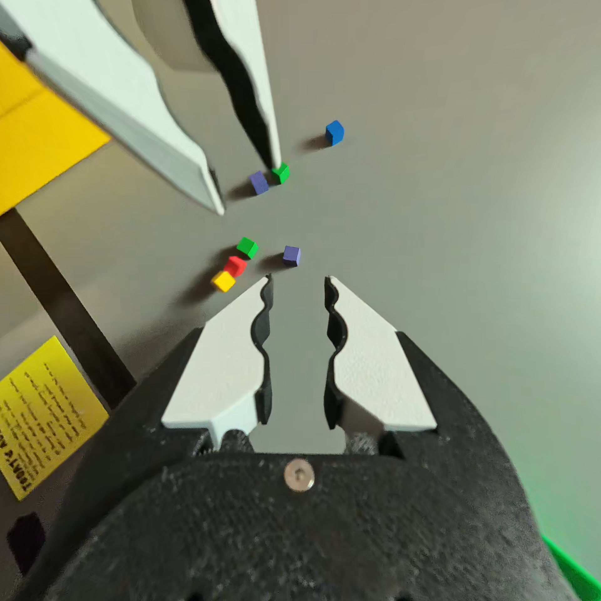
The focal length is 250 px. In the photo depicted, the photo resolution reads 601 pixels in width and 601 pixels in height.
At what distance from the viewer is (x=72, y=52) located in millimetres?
62

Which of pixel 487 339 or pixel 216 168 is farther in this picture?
pixel 216 168

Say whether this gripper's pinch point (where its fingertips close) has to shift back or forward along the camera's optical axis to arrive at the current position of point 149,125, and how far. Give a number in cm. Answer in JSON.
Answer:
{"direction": "back", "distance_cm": 7.6}

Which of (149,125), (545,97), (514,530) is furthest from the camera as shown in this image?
(545,97)

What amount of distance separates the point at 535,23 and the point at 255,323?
31.3 cm

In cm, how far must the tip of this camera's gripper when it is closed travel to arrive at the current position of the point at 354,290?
4.3

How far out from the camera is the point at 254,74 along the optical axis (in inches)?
3.61

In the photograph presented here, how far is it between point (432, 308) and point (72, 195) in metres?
0.288

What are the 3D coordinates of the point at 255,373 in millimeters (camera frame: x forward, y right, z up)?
(76, -13, -22)

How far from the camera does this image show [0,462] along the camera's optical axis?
17.3 centimetres

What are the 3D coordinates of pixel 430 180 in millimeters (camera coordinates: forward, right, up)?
(182, 93, 86)

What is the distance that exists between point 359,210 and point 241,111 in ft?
0.342

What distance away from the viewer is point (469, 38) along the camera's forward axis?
0.197 metres

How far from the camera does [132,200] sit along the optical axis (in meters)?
0.199

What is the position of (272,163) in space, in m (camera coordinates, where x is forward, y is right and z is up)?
(0.118, -0.013, 0.064)

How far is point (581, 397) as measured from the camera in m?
0.151

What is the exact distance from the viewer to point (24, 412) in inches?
6.98

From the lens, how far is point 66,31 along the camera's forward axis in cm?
6.0

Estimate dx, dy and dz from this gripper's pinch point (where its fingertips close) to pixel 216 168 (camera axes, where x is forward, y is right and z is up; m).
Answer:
(0.045, -0.066, 0.089)

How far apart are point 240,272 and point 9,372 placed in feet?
0.604

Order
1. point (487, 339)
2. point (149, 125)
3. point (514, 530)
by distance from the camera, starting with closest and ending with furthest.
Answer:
point (514, 530), point (149, 125), point (487, 339)

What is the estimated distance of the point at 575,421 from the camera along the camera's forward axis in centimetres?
14.9

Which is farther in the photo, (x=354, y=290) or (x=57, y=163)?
(x=57, y=163)

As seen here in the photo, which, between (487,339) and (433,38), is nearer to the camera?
(487,339)

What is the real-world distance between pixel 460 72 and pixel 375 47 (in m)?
0.070

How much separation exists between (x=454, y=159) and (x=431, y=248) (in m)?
0.070

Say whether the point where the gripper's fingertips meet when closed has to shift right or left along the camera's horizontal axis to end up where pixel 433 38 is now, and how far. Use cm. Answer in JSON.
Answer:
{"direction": "right", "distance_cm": 10.5}
